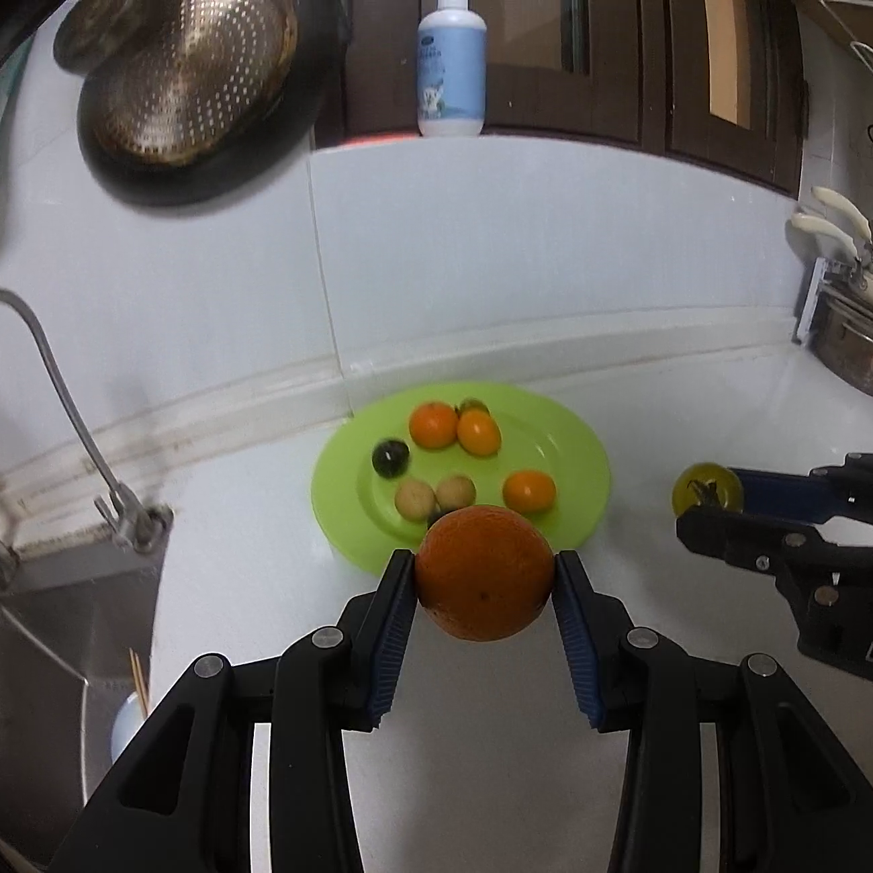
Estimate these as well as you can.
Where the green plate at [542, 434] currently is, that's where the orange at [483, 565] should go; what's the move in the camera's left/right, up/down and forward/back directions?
1.9 in to the right, 1.8 in up, 9.3 in forward.
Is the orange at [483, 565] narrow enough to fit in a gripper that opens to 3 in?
Yes.
